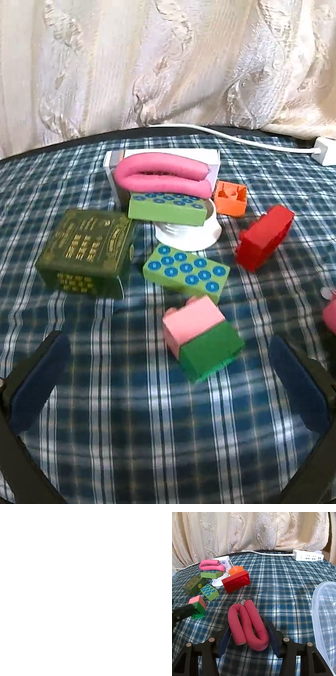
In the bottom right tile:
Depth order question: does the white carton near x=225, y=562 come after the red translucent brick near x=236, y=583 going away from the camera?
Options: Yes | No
Yes
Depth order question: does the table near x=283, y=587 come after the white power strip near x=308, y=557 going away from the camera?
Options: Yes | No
No
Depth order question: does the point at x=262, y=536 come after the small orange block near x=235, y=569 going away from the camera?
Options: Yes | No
Yes
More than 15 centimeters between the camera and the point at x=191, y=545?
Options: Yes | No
Yes
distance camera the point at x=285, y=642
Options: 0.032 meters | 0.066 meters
0.066 meters
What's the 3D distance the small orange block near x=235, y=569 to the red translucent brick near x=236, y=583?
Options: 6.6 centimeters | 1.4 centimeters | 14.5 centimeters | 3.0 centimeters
6.6 centimeters
